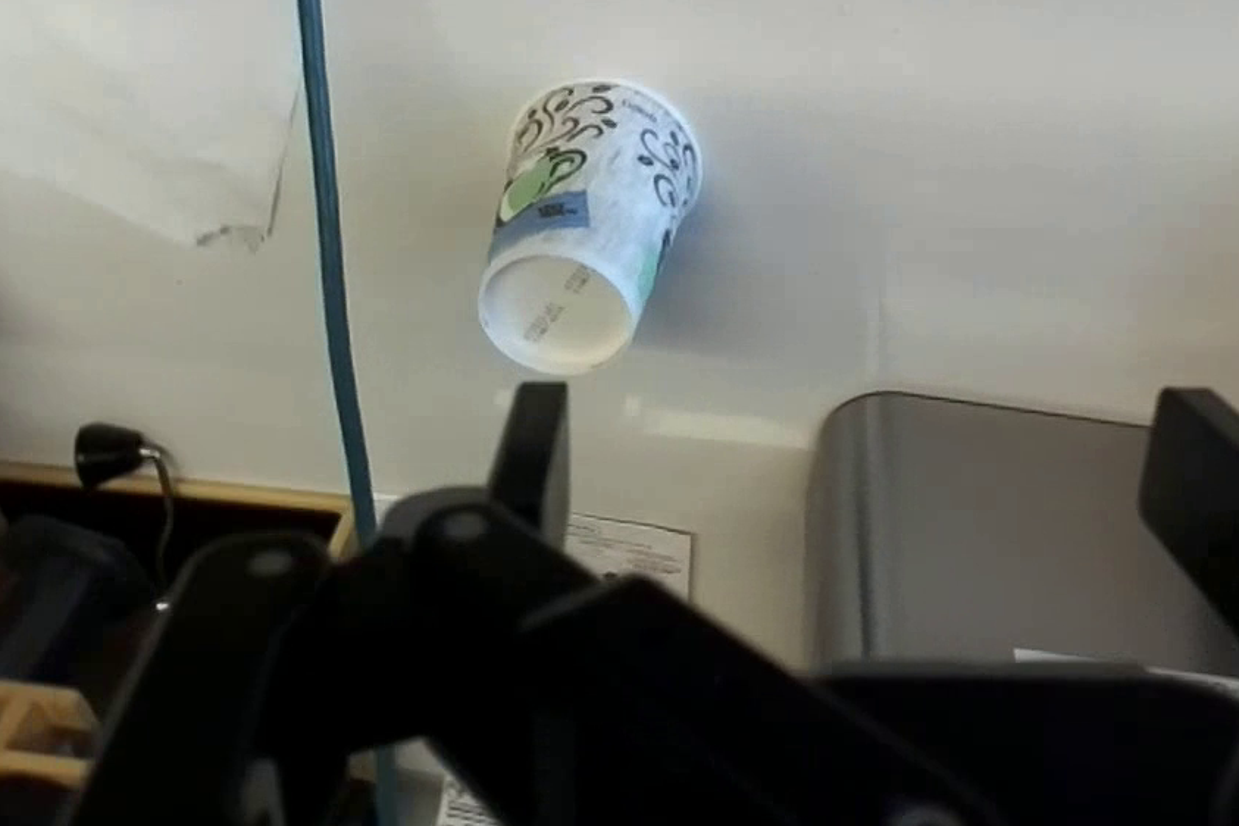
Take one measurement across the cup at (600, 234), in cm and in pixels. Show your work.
Real span ≈ 7.0 cm
Edges: (495, 212), (667, 248)
Span in pixels = sqrt((667 - 495)^2 + (248 - 212)^2) = 176 px
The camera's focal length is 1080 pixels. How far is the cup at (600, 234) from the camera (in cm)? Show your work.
Distance from the camera = focal length * real span / span in pixels = 1080 * 7.0 / 176 = 43.0 cm
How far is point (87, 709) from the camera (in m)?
0.566
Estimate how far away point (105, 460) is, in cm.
64.8
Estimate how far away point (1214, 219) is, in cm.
46.8
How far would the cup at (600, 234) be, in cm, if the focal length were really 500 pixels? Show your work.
Distance from the camera = focal length * real span / span in pixels = 500 * 7.0 / 176 = 19.9 cm
